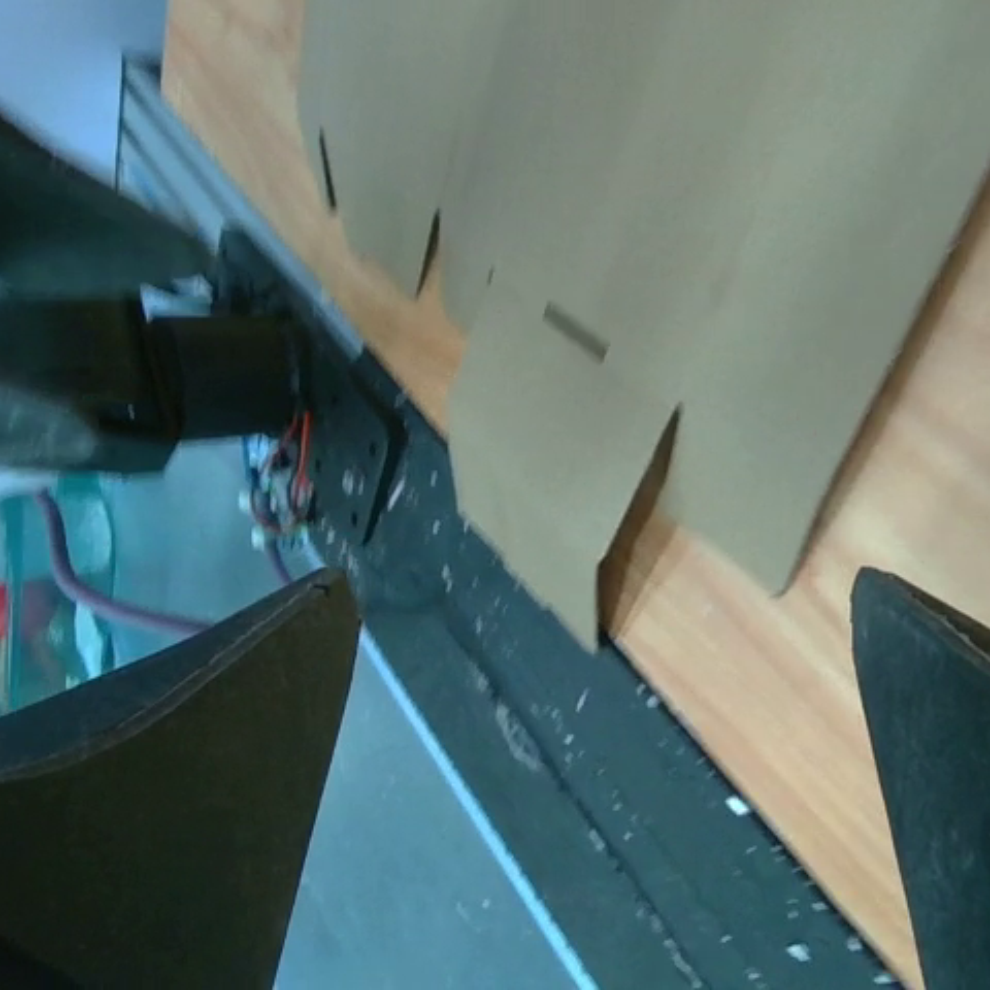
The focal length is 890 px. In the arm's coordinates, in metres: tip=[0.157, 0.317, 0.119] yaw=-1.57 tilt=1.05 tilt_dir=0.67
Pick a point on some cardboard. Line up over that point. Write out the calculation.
Cardboard: at (716, 159)
Going straight down, the gripper lands at: (890, 522)
Gap right in the picture ≈ -0.054 m
Gap up in the picture ≈ 0.095 m
Picture right, in the arm's axes = (cos(yaw), sin(yaw)) = (cos(-1.57), sin(-1.57)) = (0.001, -1.000)
Picture up, in the arm's axes = (-sin(yaw), cos(yaw)) = (1.000, 0.001)
Move = gap right * picture right + gap up * picture up = -0.054 * (0.001, -1.000) + 0.095 * (1.000, 0.001) = (0.095, 0.054) m
New position = tip + move = (0.157, 0.317) + (0.095, 0.054) = (0.252, 0.371) m
Distance to move = sqrt(0.095^2 + 0.054^2) = 0.109 m
Lined up before moving (within 0.02 m)? 0.109 >= 0.02, so no
